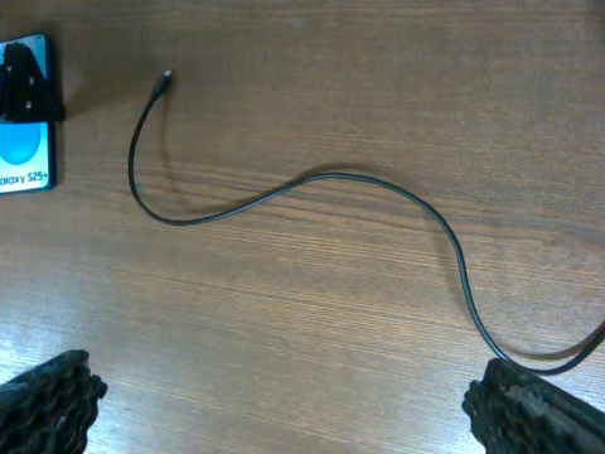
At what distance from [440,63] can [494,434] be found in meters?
0.312

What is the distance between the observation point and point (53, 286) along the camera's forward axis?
1.286ft

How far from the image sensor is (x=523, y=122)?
0.322 m

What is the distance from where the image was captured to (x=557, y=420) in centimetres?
7.0

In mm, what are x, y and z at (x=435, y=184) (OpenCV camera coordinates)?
(106, -34, 331)

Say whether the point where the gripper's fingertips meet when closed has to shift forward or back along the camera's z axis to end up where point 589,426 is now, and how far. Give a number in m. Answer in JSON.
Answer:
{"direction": "back", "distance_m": 0.031}

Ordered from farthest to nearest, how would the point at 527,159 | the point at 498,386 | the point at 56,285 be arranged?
the point at 56,285
the point at 527,159
the point at 498,386

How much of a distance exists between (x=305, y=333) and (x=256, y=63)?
24.1 centimetres

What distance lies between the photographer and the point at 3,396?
0.223 ft

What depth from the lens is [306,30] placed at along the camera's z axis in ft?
1.179

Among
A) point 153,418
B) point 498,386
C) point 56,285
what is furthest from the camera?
point 56,285

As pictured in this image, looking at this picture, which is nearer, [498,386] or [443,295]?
[498,386]

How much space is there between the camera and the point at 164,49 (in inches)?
15.15

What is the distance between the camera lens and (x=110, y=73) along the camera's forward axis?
394mm

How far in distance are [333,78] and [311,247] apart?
0.146 m

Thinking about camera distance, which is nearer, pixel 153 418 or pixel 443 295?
pixel 443 295

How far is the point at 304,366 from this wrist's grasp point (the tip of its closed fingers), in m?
0.260

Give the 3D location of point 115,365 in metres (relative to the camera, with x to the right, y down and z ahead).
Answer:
(-0.175, 0.129, 0.375)

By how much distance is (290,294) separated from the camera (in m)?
0.348

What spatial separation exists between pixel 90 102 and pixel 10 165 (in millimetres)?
103

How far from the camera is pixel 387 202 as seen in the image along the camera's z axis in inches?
13.26

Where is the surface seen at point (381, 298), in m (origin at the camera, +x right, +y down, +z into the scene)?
(0.064, 0.058, 0.334)

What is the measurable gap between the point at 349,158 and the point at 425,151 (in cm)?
6.1

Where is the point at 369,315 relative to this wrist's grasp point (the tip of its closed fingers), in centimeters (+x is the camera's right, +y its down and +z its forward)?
(5.8, 3.8, 24.0)

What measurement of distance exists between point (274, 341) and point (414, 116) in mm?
220

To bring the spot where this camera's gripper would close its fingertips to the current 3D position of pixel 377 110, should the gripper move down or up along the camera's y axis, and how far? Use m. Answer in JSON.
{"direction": "up", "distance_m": 0.132}

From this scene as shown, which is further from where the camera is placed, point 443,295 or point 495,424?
point 443,295
